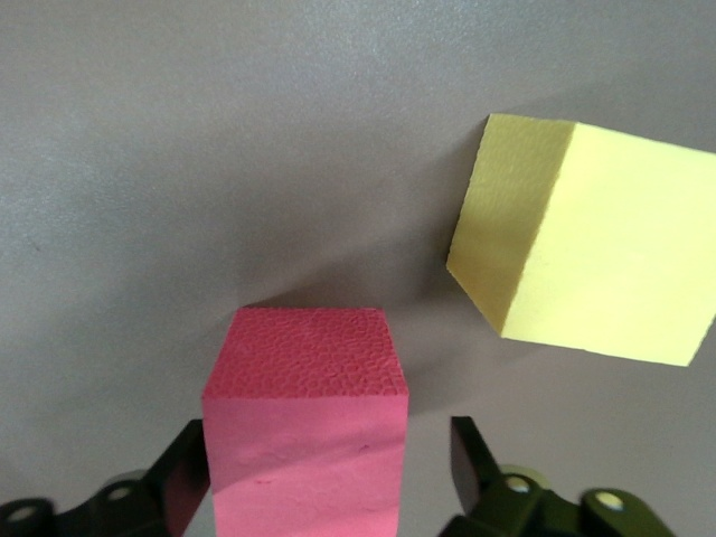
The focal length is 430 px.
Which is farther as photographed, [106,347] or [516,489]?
[106,347]

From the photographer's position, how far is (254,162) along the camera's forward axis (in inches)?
6.12

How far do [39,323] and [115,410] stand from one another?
0.048 m

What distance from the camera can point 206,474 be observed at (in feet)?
0.477

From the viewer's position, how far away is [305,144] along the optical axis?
6.09 inches

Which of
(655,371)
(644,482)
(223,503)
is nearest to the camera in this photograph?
(223,503)

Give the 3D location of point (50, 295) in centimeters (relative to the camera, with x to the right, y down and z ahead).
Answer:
(-12.0, 1.0, 16.6)

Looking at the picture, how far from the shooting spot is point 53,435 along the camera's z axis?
0.617 feet

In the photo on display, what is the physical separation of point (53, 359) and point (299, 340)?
4.20 inches

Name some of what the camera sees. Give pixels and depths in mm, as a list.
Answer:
- red foam cube (303,421): 129 mm

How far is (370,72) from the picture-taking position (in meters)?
0.148

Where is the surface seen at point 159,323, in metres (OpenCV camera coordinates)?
(-0.081, 0.022, 0.174)

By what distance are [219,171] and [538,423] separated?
185 mm

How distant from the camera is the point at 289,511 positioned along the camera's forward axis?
14.1 centimetres

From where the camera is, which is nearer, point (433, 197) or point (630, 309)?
point (630, 309)

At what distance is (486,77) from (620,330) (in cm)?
9.5

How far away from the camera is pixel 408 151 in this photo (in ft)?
0.522

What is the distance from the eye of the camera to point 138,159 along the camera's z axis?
0.497 feet
